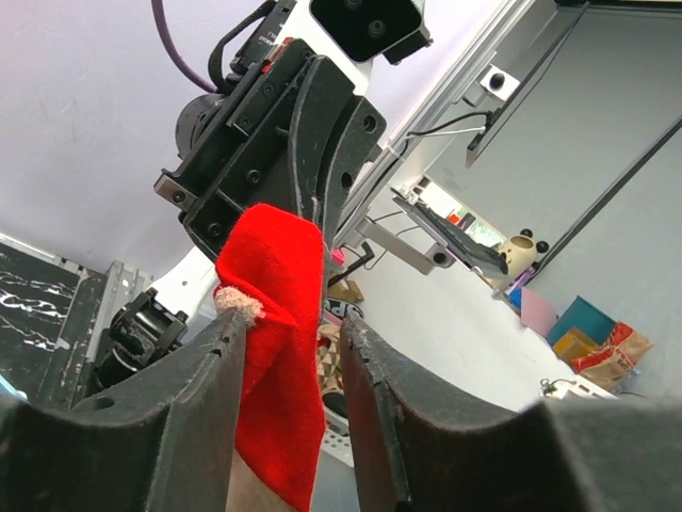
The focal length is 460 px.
> Which of the surface at x=421, y=433 or the surface at x=200, y=402 is the shorter distance from the camera?
The surface at x=421, y=433.
> depth of the surface at x=618, y=125
3028 mm.
> Judging by depth only, is the surface at x=424, y=158 nearer to the viewer than the surface at x=196, y=29?
Nope.
> Say how far the surface at x=196, y=29 is from the surface at x=421, y=433.
723 mm.
> The surface at x=299, y=274 is how far from the camera?
155 mm.
> Estimate the distance between the camera and the surface at x=45, y=242.
735 mm.
> Distance between the surface at x=299, y=274 and the surface at x=424, y=158 please
4265 mm.
